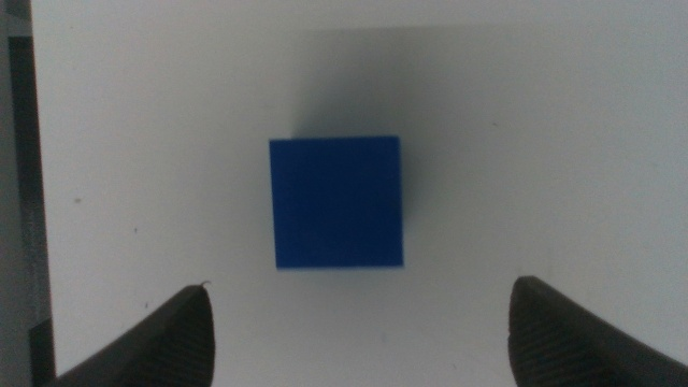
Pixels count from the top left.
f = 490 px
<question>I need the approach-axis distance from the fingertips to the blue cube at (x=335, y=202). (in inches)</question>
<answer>2.9 inches.</answer>
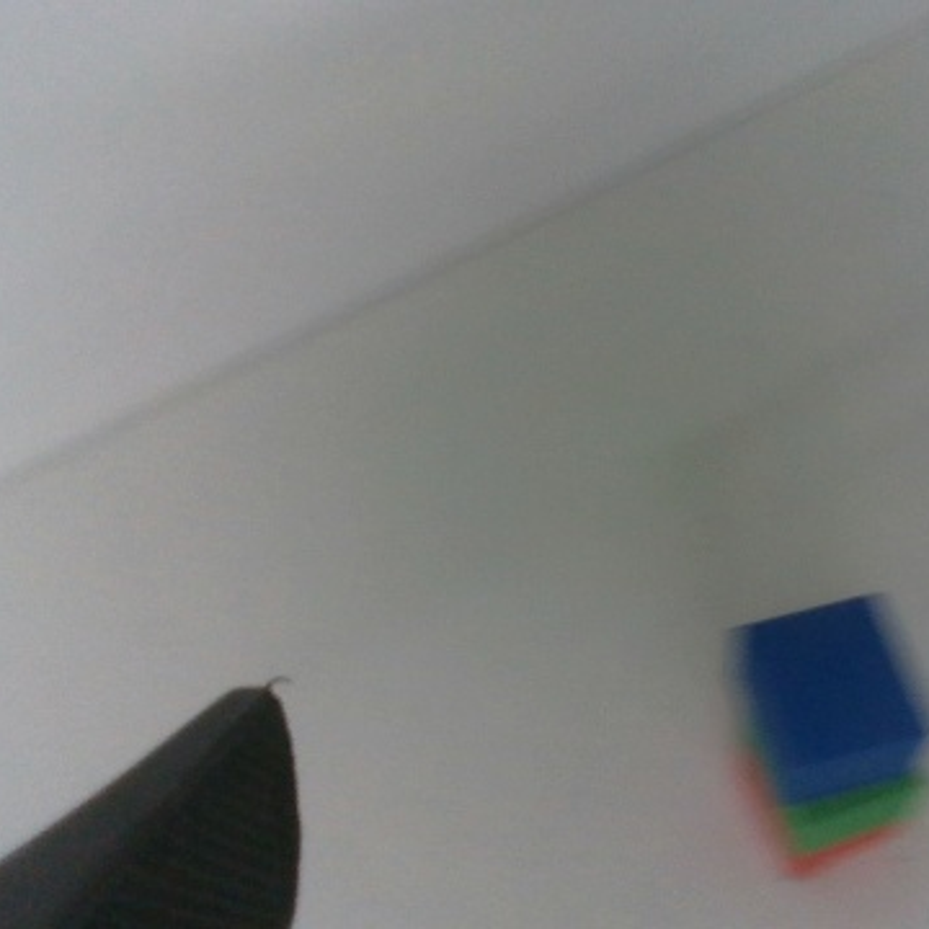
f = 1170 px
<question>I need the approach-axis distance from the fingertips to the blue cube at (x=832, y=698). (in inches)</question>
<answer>8.9 inches.</answer>
